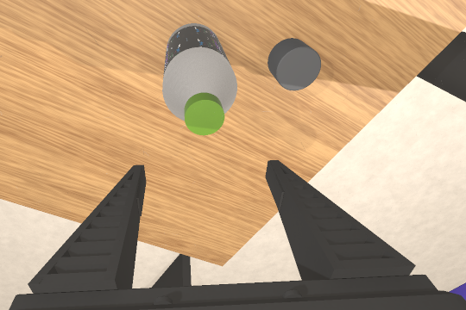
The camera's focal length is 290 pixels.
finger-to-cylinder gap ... 24.3 cm.
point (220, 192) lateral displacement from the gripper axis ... Right 5.2 cm.
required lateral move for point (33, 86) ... Left.
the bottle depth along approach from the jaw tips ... 11.3 cm.
